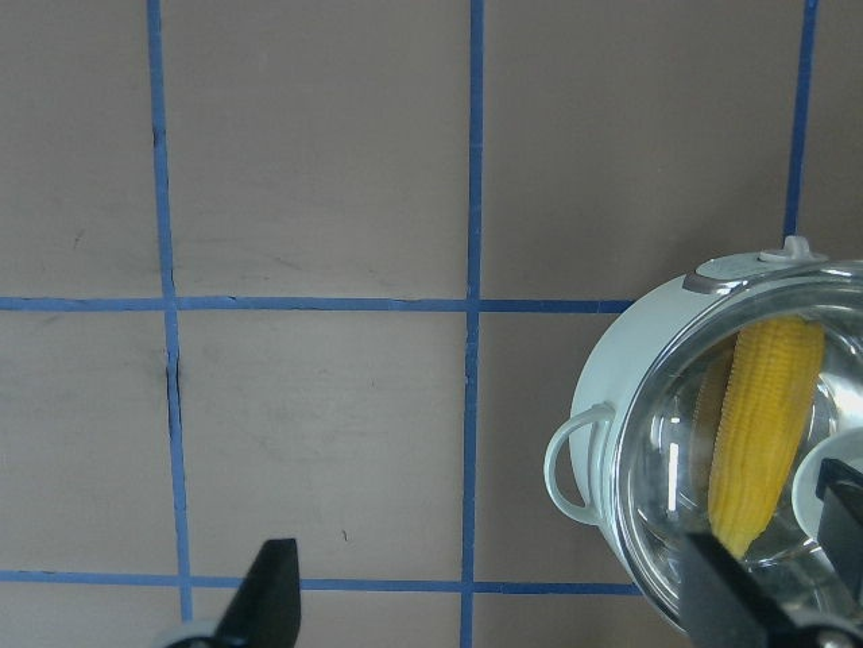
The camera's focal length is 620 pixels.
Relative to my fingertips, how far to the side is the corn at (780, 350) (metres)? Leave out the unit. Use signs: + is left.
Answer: -0.207
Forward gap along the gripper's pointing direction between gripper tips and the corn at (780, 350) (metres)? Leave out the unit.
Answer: 0.238
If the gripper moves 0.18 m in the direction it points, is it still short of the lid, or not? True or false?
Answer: true
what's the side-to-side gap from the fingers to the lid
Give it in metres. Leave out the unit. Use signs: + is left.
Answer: -0.160
